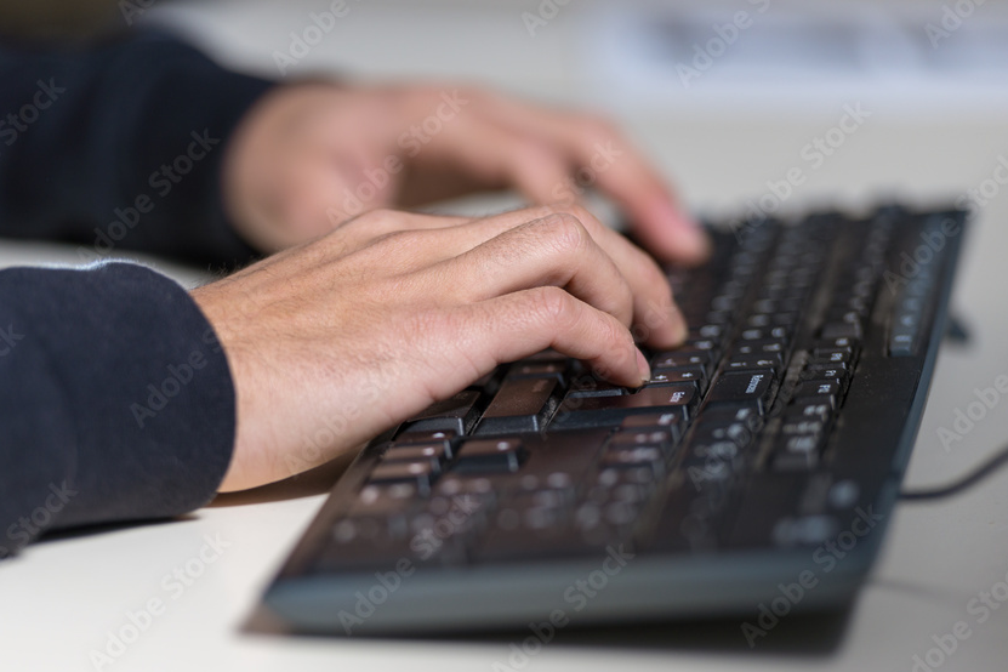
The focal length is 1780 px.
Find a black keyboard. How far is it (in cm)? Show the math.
Location: (659, 454)
Edge pixels: (275, 624), (945, 313)
Size in pixels = √((945 − 275)² + (624 − 313)²) = 739 px
Physical size ≈ 21.0 cm
Depth = focal length × physical size / size in pixels = 1780 × 21.0 / 739 = 50.6 cm
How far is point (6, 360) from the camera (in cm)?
52.0
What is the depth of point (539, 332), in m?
0.566
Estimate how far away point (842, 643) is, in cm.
47.5
